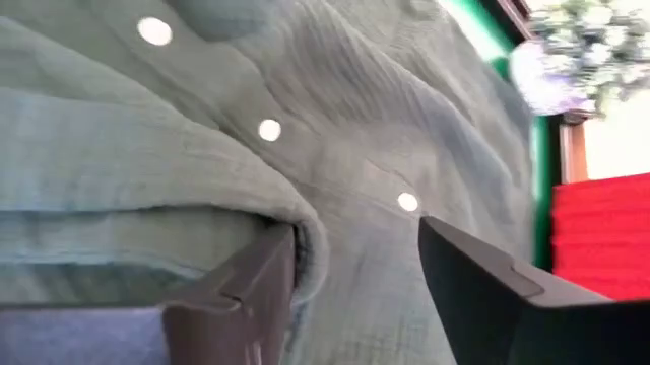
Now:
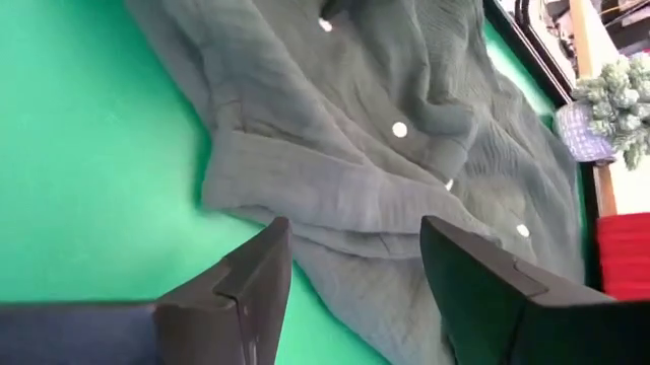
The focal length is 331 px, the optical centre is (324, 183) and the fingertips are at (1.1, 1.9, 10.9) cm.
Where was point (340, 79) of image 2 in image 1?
out of view
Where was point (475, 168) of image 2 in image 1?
[342, 110]
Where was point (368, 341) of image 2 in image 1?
out of view
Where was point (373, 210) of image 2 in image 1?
out of view
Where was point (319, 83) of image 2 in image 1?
out of view
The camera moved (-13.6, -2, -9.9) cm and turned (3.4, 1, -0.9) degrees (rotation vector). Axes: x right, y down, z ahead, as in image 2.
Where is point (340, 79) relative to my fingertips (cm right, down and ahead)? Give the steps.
Match in image 1: out of view, so can't triangulate
Depth by eye ≈ 22.7 cm
Right of the camera = (x - centre x) × depth / focal length = (340 - 324) × 22.7 / 331 = 1.1 cm
Down from the camera = (y - centre y) × depth / focal length = (79 - 183) × 22.7 / 331 = -7.1 cm
Offset = (right, down, depth) - fingertips = (1.1, -7.1, 22.7) - (1.1, 1.9, 10.9) = (0.0, -9.0, 11.8) cm
Between the fingers? no
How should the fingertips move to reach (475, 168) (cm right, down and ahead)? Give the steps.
Match in image 1: (342, 110)
Lens distortion: small
Without the rotation = (342, 110) rotated by (-3.4, -1, 0.9) degrees = (337, 131)
Shift in x = 337 - 475 = -138 px
Pixels from centre = 337 - 324 = 13 px
Depth = (focal length × move right - pixels from centre × move ahead) / shift = (331 × (-13.6) - 13 × (-9.9)) / (-138) = (-4501.6 - (-128.7)) / (-138) = -4372.9 / (-138) = 31.7 cm
Right of the camera = (x - centre x) × depth / focal length = (475 - 324) × 31.7 / 331 = 14.5 cm
Down from the camera = (y - centre y) × depth / focal length = (168 - 183) × 31.7 / 331 = -1.4 cm
Offset = (right, down, depth) - fingertips = (14.5, -1.4, 31.7) - (1.1, 1.9, 10.9) = (13.4, -3.3, 20.8) cm
Between the fingers? no
